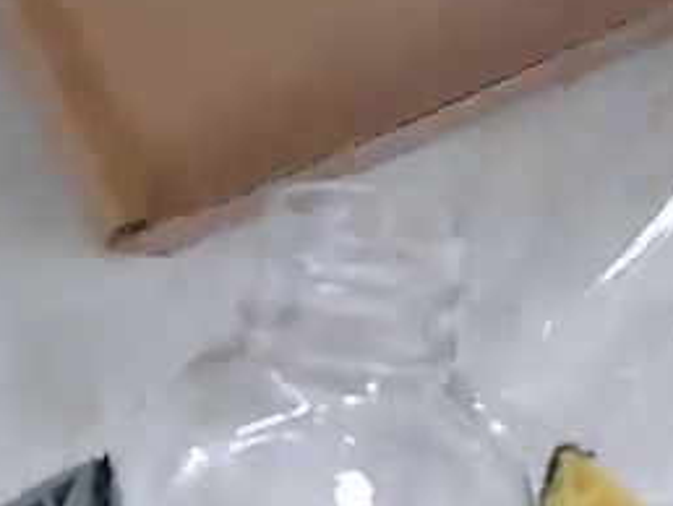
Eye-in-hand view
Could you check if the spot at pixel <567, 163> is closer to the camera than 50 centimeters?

Yes.

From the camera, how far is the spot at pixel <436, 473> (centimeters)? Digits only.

11.6

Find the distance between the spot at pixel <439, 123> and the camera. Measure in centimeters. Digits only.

22.1

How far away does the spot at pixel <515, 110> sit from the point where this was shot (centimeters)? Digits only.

23.3

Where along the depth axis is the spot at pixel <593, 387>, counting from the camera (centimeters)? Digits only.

22.8

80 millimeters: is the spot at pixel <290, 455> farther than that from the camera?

Yes.

